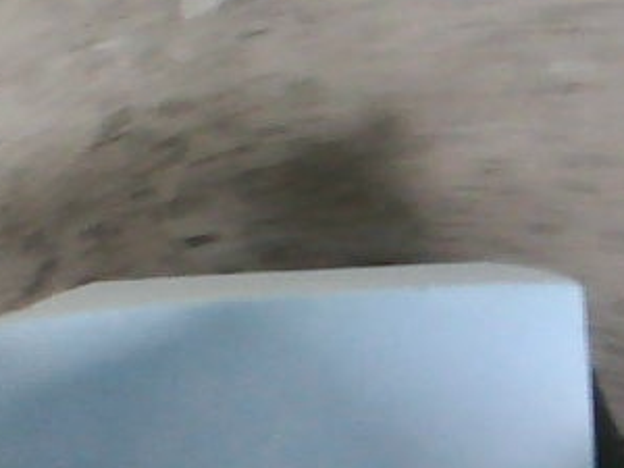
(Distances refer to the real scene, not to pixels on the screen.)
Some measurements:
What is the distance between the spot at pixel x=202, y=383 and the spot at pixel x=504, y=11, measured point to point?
4.1 inches
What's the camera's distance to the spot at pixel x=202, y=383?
3.7 inches
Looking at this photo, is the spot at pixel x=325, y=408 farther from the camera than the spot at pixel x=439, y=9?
no
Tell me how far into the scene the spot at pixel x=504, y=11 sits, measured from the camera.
6.9 inches
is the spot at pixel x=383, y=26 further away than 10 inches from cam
no
